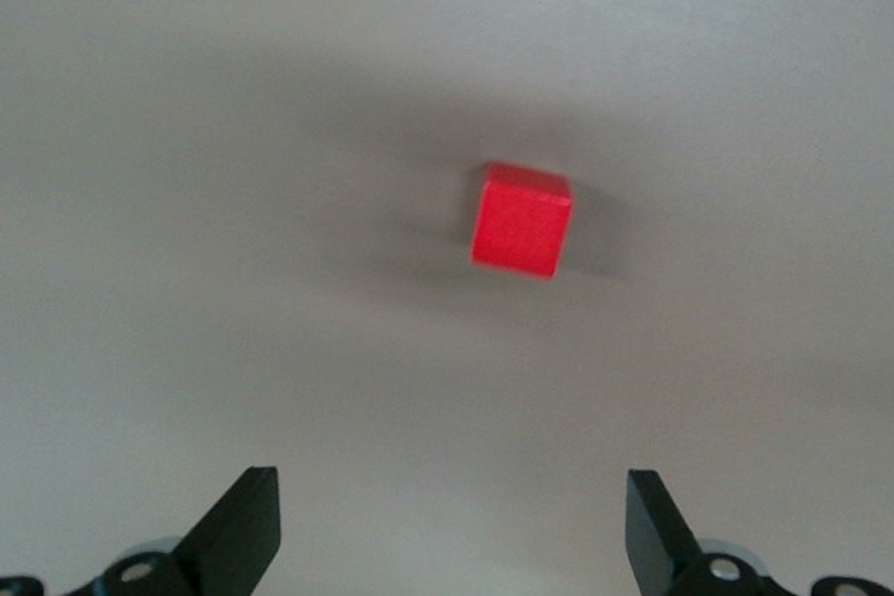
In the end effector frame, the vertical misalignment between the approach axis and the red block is eight centimetres up.
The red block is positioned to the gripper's right.
